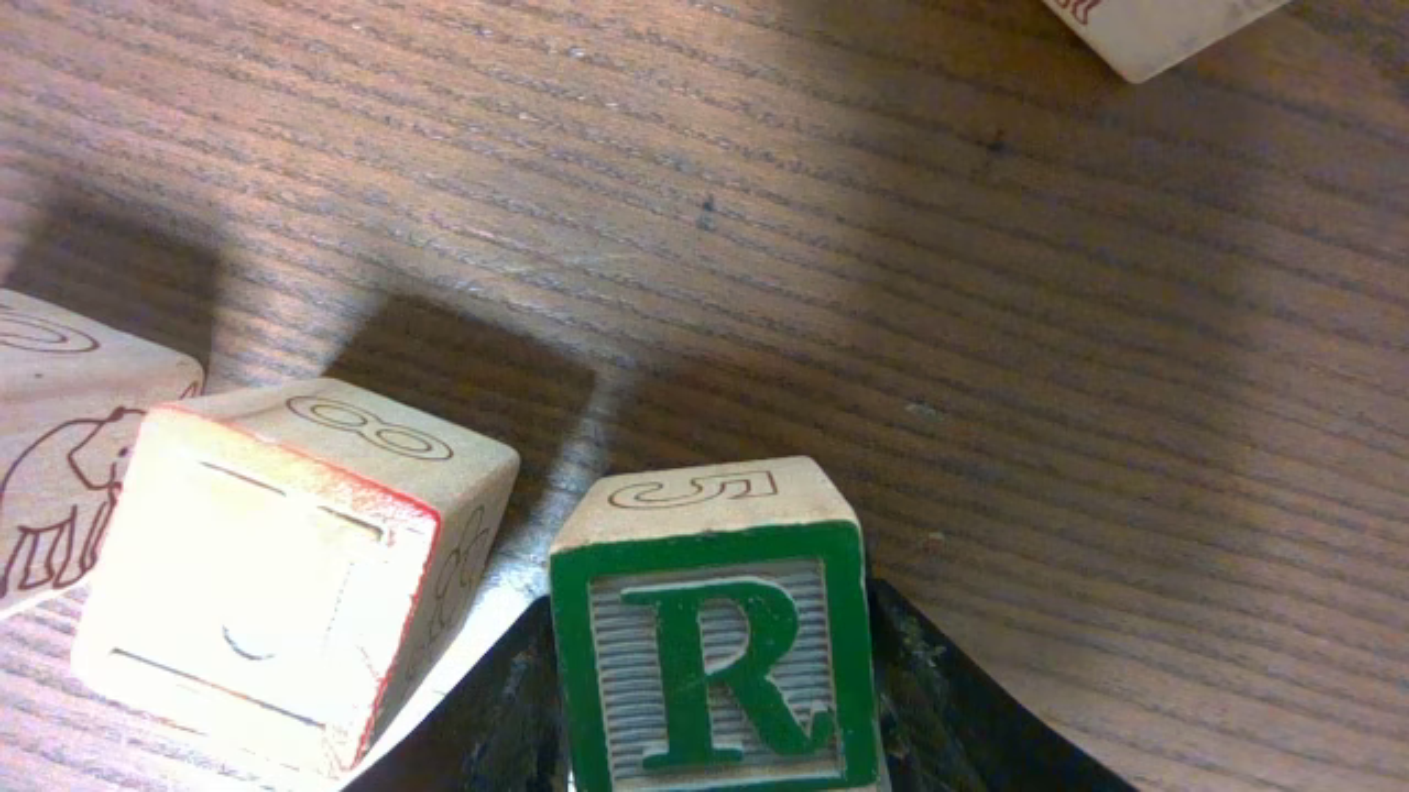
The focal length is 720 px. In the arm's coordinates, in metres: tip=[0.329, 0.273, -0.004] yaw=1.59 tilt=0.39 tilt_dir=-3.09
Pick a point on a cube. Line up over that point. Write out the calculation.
Cube: at (304, 524)
Spot straight below the gripper: (695, 654)
Gap right in the picture: about -0.038 m
Gap up in the picture: about 0.024 m
Picture right, in the arm's axes = (cos(yaw), sin(yaw)) = (cos(1.59), sin(1.59)) = (-0.019, 1.000)
Picture up, in the arm's axes = (-sin(yaw), cos(yaw)) = (-1.000, -0.019)
Move = gap right * picture right + gap up * picture up = -0.038 * (-0.019, 1.000) + 0.024 * (-1.000, -0.019) = (-0.023, -0.038) m
New position = tip + move = (0.329, 0.273) + (-0.023, -0.038) = (0.306, 0.235) m
Length of the move = sqrt((-0.023)^2 + (-0.038)^2) = 0.044 m
Already lined up (within 0.02 m)? 0.044 >= 0.02, so no
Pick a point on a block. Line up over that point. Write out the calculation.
Block: at (707, 570)
Spot straight below the gripper: (695, 654)
Gap right in the picture: about 0.001 m
Gap up in the picture: about 0.020 m
Picture right, in the arm's axes = (cos(yaw), sin(yaw)) = (cos(1.59), sin(1.59)) = (-0.019, 1.000)
Picture up, in the arm's axes = (-sin(yaw), cos(yaw)) = (-1.000, -0.019)
Move = gap right * picture right + gap up * picture up = 0.001 * (-0.019, 1.000) + 0.020 * (-1.000, -0.019) = (-0.020, 0.001) m
New position = tip + move = (0.329, 0.273) + (-0.020, 0.001) = (0.309, 0.274) m
Length of the move = sqrt((-0.020)^2 + 0.001^2) = 0.02002 m
Already lined up (within 0.02 m)? 0.02002 >= 0.02, so no
